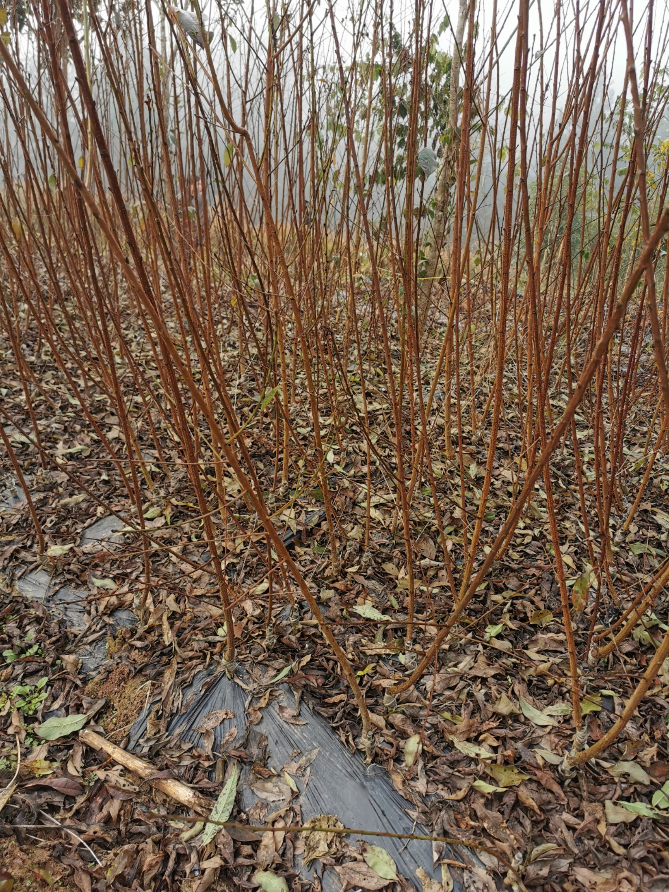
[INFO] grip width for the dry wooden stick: 1.0 inches.
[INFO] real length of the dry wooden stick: 10.0 inches.
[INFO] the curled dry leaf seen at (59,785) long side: 3.7 inches.
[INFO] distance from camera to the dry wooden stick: 40.8 inches.
